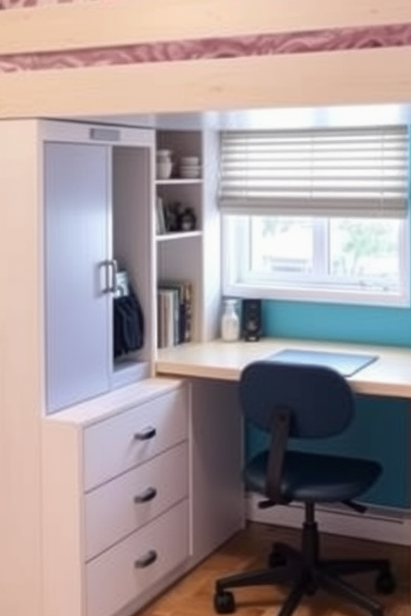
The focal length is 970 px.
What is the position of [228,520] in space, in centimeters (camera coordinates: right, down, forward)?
(9, 82, 386)

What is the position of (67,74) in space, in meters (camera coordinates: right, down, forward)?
(-0.41, -0.69, 2.86)

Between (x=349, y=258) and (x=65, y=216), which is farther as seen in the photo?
(x=349, y=258)

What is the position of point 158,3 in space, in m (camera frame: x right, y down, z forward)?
(-0.13, -0.87, 2.70)

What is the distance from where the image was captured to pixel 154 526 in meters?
3.34

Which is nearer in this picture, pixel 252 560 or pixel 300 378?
pixel 300 378

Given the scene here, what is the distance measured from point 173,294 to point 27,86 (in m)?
1.11

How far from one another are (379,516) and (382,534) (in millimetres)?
71

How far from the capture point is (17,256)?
297 cm

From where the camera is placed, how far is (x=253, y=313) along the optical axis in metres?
3.79

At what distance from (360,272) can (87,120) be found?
1.26 metres

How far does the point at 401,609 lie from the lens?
326cm

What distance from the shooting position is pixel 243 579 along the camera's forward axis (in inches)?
129

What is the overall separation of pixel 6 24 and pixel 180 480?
1.65 meters

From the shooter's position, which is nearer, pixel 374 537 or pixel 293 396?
pixel 293 396

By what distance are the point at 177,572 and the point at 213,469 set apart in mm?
389

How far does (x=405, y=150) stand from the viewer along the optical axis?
3497mm

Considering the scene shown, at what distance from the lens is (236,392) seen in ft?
12.3

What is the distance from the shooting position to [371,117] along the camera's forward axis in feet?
9.46

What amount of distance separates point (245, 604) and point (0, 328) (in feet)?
4.06

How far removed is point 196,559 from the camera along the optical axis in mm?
3644
